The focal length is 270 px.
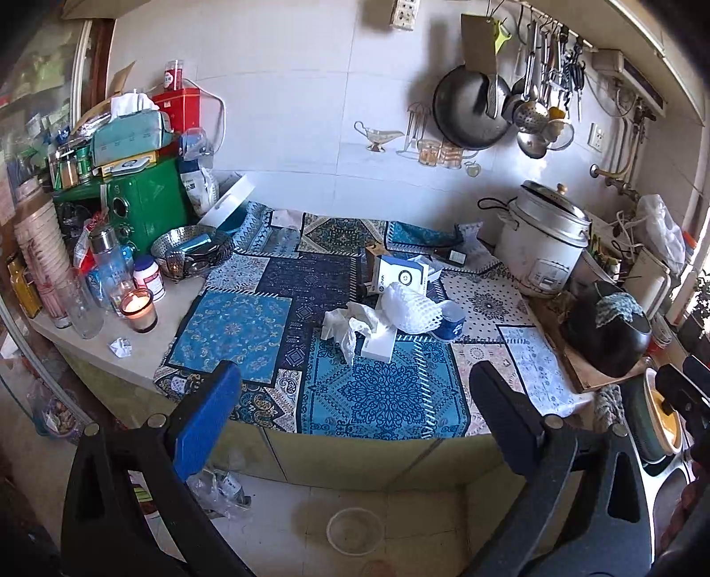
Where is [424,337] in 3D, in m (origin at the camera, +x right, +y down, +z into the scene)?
(0.125, 0.093, 0.485)

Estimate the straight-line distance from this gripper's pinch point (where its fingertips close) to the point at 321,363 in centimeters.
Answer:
30.1

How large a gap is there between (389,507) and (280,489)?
402 mm

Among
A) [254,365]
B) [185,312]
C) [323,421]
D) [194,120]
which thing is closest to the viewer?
[323,421]

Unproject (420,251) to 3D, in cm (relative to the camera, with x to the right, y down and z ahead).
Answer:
(18.0, -9.7, 74.5)

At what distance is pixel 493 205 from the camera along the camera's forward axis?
71.5 centimetres

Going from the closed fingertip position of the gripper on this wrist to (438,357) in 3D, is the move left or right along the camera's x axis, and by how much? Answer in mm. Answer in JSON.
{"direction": "right", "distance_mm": 142}

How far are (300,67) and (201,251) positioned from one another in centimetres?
51.0

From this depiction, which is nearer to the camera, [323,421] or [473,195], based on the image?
[323,421]

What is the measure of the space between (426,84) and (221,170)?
60.0 cm

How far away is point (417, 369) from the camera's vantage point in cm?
42.4

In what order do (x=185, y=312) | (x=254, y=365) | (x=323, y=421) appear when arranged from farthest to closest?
(x=185, y=312) > (x=254, y=365) > (x=323, y=421)

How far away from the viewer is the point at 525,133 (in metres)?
0.532

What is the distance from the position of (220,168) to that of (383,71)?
0.513m

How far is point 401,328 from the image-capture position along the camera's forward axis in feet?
1.452

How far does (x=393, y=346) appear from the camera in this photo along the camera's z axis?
439 mm

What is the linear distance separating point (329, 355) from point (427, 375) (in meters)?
0.162

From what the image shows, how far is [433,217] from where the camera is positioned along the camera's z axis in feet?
2.464

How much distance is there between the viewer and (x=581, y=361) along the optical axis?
426 mm

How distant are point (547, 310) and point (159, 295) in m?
0.899

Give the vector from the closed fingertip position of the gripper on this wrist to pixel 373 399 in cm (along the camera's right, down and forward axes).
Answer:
(2.6, 12.8, 24.3)

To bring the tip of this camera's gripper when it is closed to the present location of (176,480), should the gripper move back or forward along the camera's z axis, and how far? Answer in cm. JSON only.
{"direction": "back", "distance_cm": 8.4}

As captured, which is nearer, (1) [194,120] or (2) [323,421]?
(2) [323,421]

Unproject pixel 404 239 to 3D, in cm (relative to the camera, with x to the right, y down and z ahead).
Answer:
(13.8, -13.6, 76.8)

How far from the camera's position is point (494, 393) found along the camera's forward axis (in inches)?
3.47

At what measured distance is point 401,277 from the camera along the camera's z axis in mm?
525
